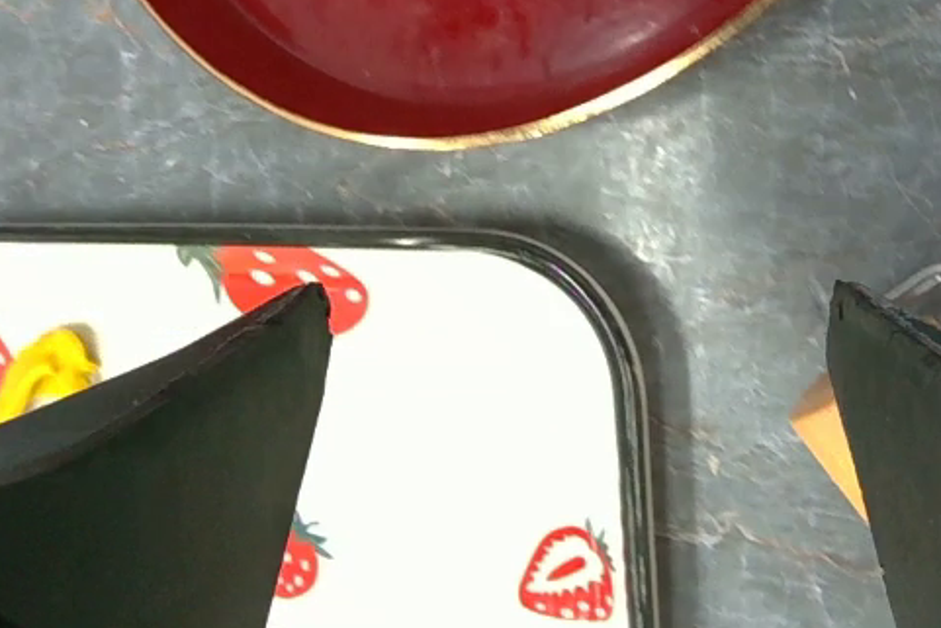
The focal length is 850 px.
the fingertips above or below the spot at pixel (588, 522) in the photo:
above
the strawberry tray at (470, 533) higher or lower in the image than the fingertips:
lower
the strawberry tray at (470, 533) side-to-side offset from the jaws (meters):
left by 0.036
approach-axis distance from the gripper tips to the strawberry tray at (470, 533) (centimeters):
0.8
